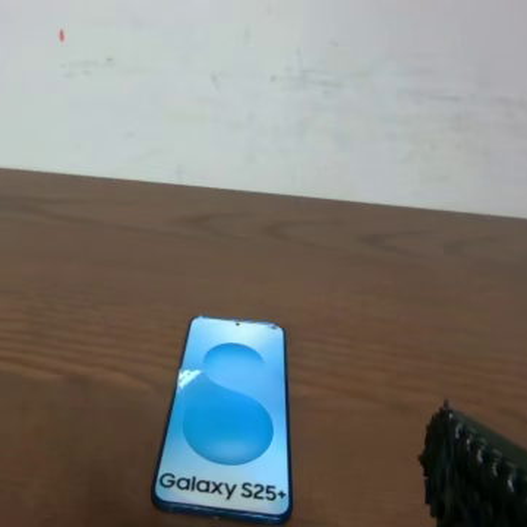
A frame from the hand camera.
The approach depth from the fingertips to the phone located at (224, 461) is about 12.0 centimetres.
